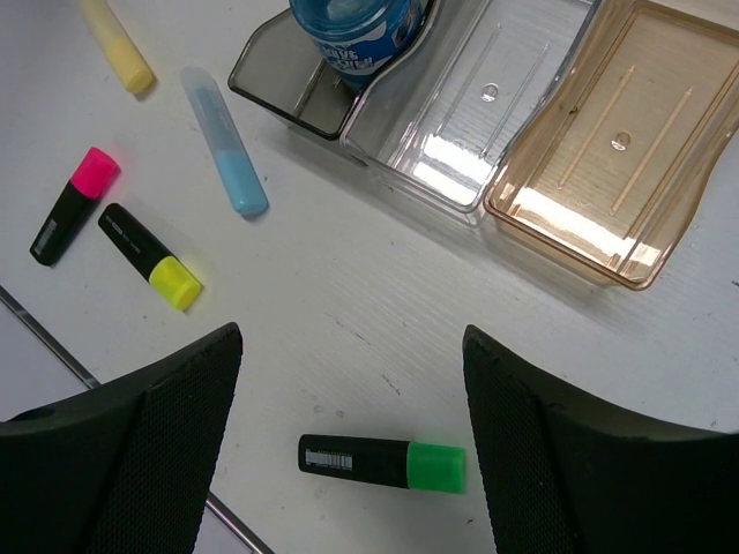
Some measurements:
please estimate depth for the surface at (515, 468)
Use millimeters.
approx. 95 millimeters
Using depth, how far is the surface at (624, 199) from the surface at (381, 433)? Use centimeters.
approx. 19.9 centimeters
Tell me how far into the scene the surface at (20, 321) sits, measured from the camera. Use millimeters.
approx. 382 millimeters
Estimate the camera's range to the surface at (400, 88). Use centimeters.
approx. 27.0 centimeters
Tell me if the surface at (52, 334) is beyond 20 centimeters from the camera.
yes
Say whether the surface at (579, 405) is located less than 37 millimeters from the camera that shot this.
no
